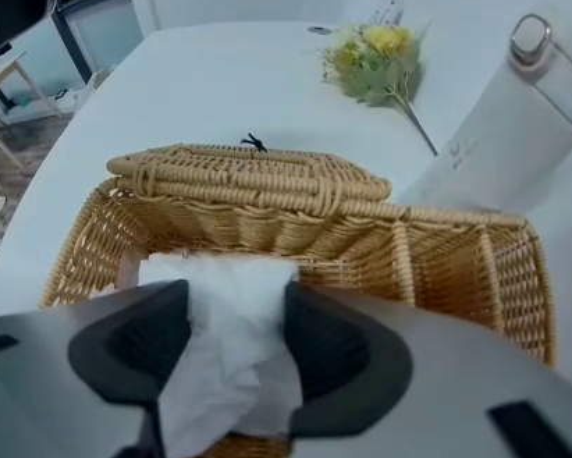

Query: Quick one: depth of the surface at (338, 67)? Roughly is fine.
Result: In camera coordinates, the surface at (338, 67) has a depth of 26 cm.
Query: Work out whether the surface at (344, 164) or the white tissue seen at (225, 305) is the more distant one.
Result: Out of the surface at (344, 164) and the white tissue seen at (225, 305), the one further from the camera is the surface at (344, 164).
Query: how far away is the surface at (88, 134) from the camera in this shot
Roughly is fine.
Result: Measured from the camera, the surface at (88, 134) is 20 cm away.
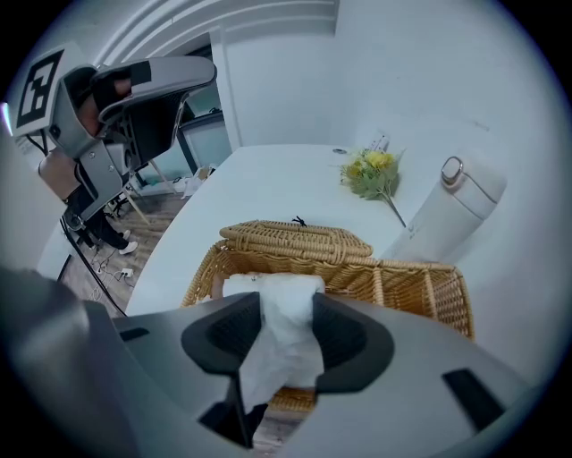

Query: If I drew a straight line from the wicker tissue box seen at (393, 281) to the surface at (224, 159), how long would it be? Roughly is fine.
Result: The direct distance between the wicker tissue box seen at (393, 281) and the surface at (224, 159) works out to 194 cm.
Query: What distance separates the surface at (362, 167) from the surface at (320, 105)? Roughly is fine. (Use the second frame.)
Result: As the crow flies, the surface at (362, 167) to the surface at (320, 105) is 105 cm.
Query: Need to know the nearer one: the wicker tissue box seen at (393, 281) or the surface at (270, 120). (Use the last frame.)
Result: When the wicker tissue box seen at (393, 281) and the surface at (270, 120) are compared by distance to the camera, the closer is the wicker tissue box seen at (393, 281).
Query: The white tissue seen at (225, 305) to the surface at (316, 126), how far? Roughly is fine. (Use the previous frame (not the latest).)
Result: The direct distance between the white tissue seen at (225, 305) and the surface at (316, 126) works out to 23 cm.
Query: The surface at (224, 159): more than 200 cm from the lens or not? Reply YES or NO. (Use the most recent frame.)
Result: NO
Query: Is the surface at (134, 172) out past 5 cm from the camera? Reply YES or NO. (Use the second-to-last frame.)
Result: YES
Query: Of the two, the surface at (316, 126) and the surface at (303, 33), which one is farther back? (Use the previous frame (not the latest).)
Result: From the camera's viewpoint, the farther of the surface at (316, 126) and the surface at (303, 33) is the surface at (303, 33).
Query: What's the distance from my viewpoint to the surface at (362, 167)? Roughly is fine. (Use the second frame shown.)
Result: The camera sees the surface at (362, 167) at a depth of 30 cm.
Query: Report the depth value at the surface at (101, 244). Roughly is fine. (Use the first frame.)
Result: Relative to the camera, the surface at (101, 244) sits at a depth of 10 cm.
